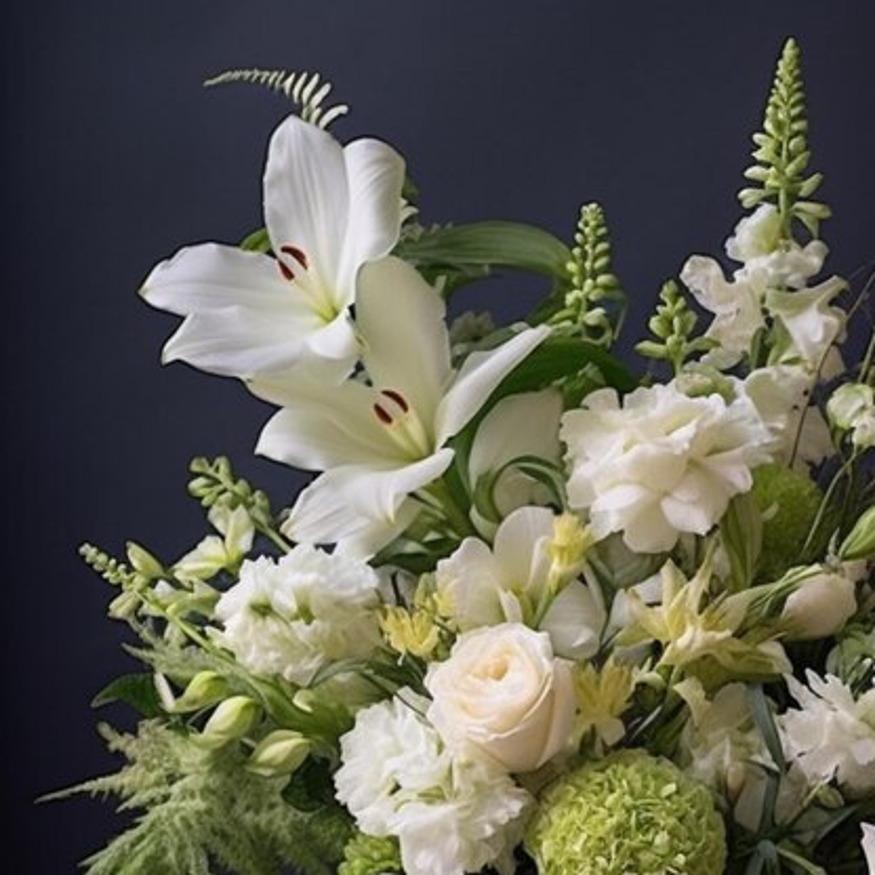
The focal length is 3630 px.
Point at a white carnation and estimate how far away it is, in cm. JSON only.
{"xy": [661, 461], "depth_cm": 174.6}
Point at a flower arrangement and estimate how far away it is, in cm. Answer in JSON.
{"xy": [653, 615], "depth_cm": 174.9}
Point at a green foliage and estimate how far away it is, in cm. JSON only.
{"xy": [188, 836], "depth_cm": 180.5}
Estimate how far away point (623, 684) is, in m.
1.744
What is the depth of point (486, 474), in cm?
181.7
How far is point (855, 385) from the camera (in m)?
1.872
